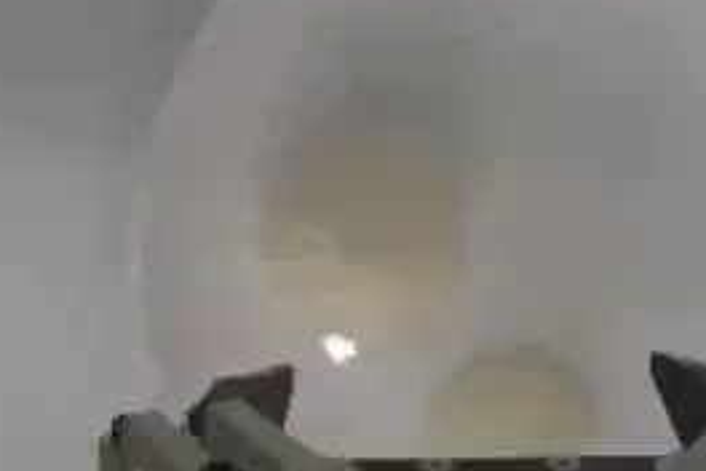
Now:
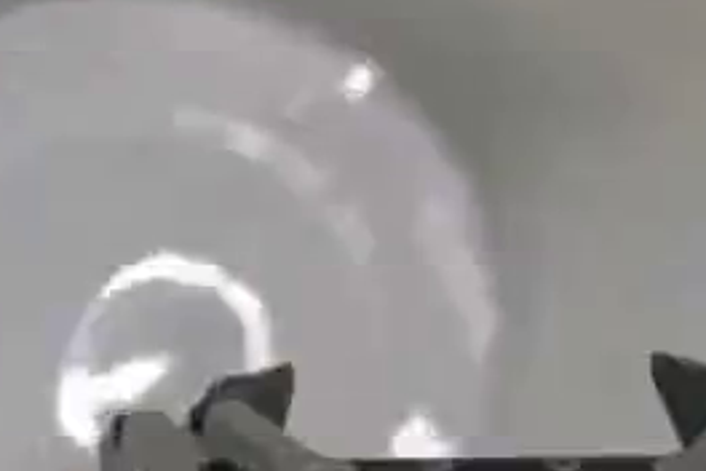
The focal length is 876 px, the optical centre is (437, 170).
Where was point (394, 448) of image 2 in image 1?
out of view
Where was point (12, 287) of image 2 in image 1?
[379, 179]
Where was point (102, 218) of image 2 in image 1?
[452, 95]
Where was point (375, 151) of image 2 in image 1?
out of view
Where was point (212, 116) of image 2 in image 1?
out of view
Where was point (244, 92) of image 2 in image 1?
out of view
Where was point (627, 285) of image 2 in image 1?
out of view
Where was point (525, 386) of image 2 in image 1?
out of view
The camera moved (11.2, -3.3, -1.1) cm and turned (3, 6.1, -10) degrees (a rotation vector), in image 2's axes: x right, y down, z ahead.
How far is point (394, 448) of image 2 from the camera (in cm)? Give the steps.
Match in image 1: out of view, so can't triangulate
Depth by eye ≈ 42.1 cm
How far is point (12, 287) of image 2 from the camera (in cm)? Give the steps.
Match in image 1: (379, 179)
Lens distortion: small
Without the rotation = (379, 179) rotated by (-3, -6.1, 10) degrees = (280, 207)
Parallax in x = 280 − 12 = 268 px
Pixels from centre = 280 − 437 = -157 px
Depth = (focal length × move right − pixels from centre × move ahead) / parallax = (876 × 11.2 − (-157) × (-1.1)) / 268 = (9811.2 − 172.7) / 268 = 9638.5 / 268 = 36.0 cm
